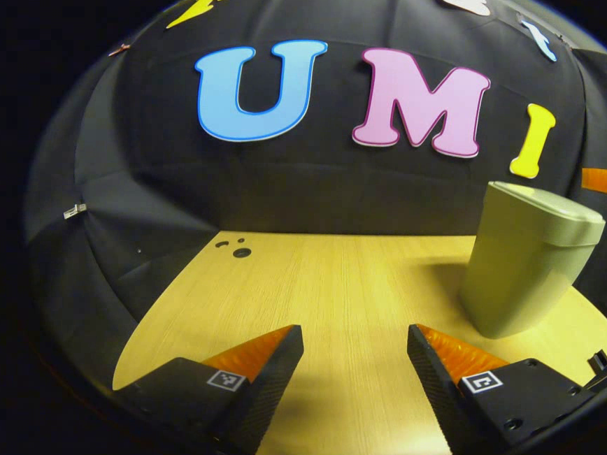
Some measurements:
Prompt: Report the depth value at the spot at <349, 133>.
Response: The depth is 496 millimeters.

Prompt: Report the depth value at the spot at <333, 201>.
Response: The depth is 615 millimeters.

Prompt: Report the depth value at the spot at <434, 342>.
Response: The depth is 102 millimeters.

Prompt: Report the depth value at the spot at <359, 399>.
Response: The depth is 217 millimeters.

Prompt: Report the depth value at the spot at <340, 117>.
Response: The depth is 475 millimeters.

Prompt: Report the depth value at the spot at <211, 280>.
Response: The depth is 499 millimeters.

